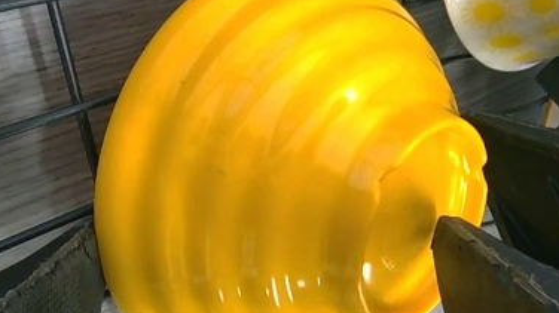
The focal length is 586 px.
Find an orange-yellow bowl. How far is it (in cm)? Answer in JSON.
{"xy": [264, 152], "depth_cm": 12.5}
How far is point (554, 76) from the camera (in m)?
0.225
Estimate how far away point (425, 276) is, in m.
0.150
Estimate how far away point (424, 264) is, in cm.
14.9
